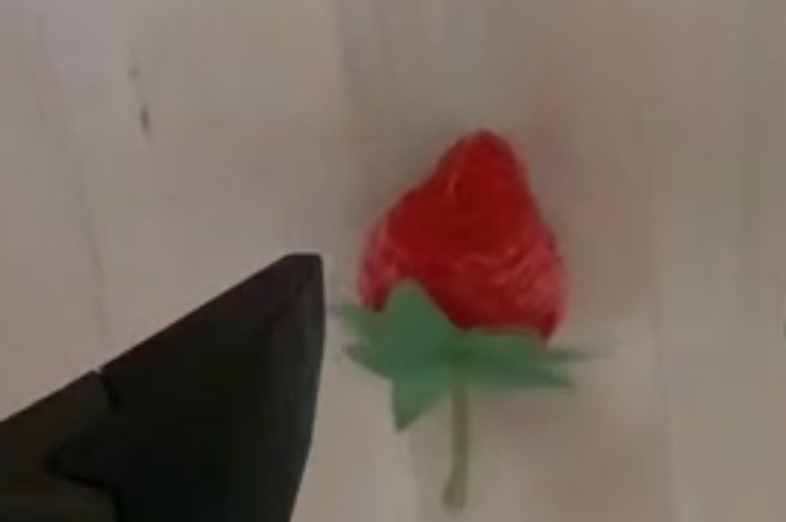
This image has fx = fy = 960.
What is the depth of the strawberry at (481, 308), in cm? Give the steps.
True size ≈ 3.4 cm
Edges: (381, 374), (560, 258)
Apparent size = √((560 − 381)² + (374 − 258)²) = 213 px
Depth = focal length × true size / apparent size = 960 × 3.4 / 213 = 15.3 cm
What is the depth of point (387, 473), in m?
0.165
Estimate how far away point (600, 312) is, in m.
0.159
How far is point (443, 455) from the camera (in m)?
0.164
